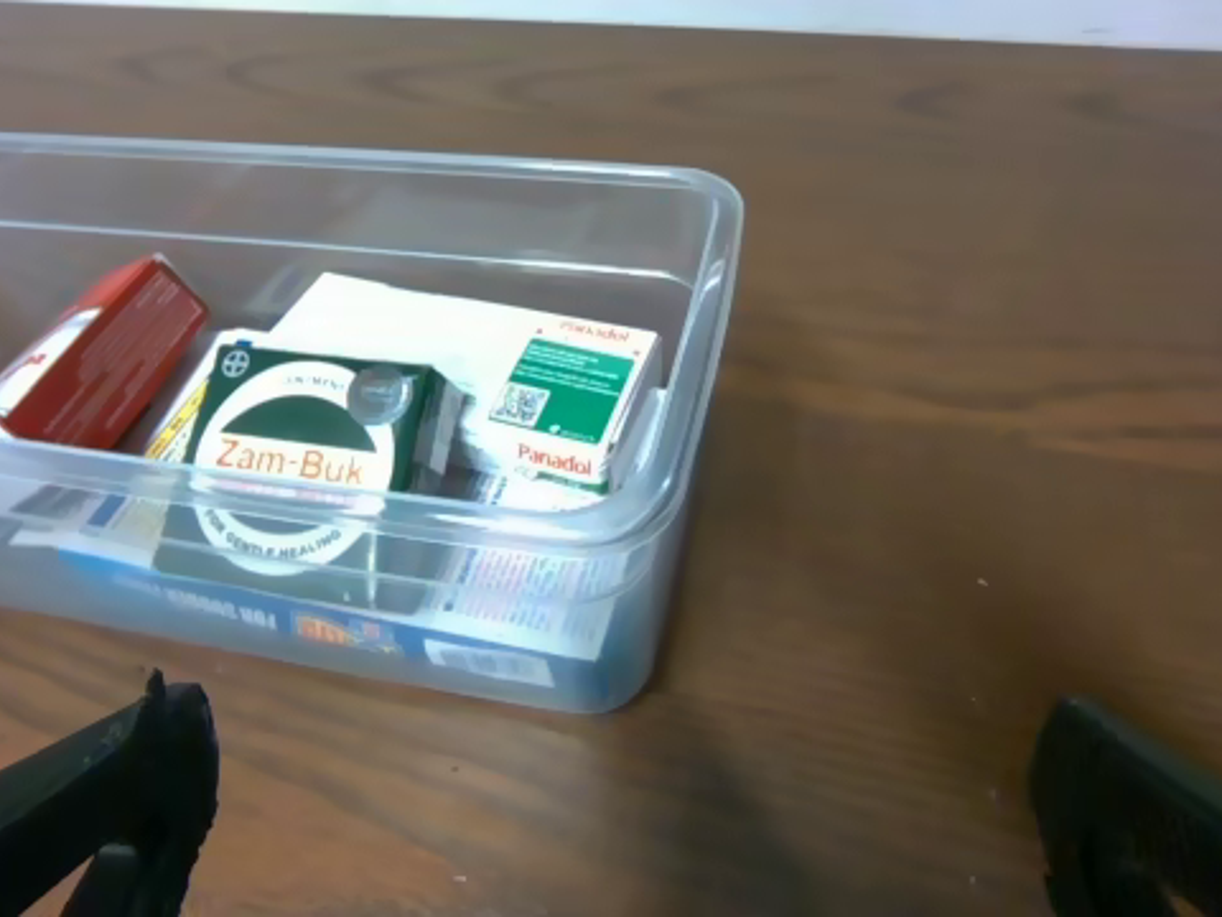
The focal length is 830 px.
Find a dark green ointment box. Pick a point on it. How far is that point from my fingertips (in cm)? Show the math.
Where the fingertips would meet: pixel (619, 758), depth ≈ 9.5 cm
Dark green ointment box: pixel (337, 421), depth ≈ 21.1 cm
Forward = object depth - fingertip depth = 21.1 - 9.5 = 11.6 cm
Right of the fingertips ≈ -7.2 cm
Down from the fingertips ≈ -4.3 cm
Straight-line distance = √(forward² + right² + down²) = √(11.6² + (-7.2)² + (-4.3)²) = 14.3 cm
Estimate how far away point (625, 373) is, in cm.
23.5
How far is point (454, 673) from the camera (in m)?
0.225
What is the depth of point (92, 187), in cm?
28.0
